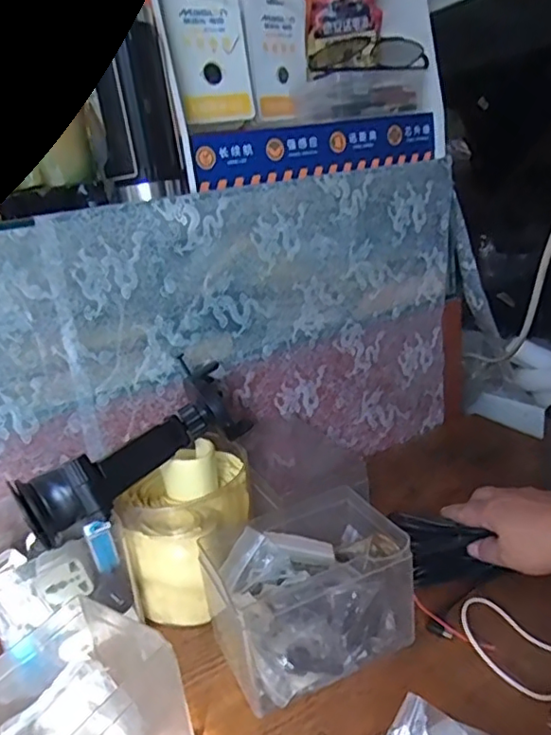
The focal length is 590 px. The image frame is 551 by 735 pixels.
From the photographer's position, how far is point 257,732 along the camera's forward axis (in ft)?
1.274

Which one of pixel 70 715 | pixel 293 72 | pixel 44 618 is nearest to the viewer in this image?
pixel 70 715

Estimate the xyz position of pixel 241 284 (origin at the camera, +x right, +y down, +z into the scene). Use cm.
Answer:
(-3.4, -8.2, 59.0)

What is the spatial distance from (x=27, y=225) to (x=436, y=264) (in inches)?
18.03

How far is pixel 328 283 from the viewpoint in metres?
0.643

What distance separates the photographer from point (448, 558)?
0.491 m

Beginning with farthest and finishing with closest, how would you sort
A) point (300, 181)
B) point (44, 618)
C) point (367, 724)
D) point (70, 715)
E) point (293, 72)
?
1. point (293, 72)
2. point (300, 181)
3. point (44, 618)
4. point (367, 724)
5. point (70, 715)

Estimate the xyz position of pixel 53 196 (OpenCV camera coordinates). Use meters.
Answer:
(-0.198, -0.152, 0.528)

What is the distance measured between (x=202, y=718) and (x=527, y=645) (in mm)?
239

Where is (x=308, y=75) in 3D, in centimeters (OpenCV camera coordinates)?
(3.6, -32.0, 66.1)

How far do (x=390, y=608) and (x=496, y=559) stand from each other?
88 millimetres

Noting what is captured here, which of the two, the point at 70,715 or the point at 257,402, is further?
the point at 257,402

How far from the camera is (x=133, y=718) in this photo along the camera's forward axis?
360 millimetres

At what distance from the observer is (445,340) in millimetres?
751

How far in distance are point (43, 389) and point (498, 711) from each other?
42.4 centimetres

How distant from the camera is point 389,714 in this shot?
0.389m

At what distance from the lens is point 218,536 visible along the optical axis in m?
0.463

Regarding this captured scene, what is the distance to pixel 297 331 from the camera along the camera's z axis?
631 millimetres

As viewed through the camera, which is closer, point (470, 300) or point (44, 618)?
point (44, 618)

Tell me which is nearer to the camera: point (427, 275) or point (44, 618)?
point (44, 618)

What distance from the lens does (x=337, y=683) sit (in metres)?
0.416

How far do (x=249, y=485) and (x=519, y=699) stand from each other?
25.3 centimetres
